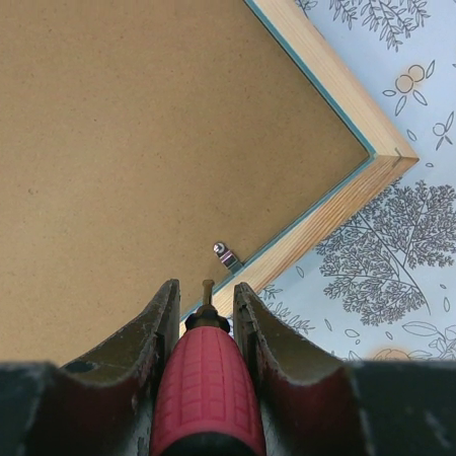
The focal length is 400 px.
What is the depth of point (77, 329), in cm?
23.6
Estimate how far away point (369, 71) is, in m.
0.21
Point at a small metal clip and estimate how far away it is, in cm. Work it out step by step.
Position in the image: (226, 255)
Opposite edges: (215, 245), (240, 270)
Apparent size = √((240 - 215)² + (270 - 245)²) = 35 px
Physical size ≈ 2.0 cm
Distance from the camera = focal length · physical size / apparent size = 400 · 2.0 / 35 = 22.9 cm
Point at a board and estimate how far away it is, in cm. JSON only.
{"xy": [79, 147], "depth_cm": 21.8}
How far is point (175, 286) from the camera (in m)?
0.14
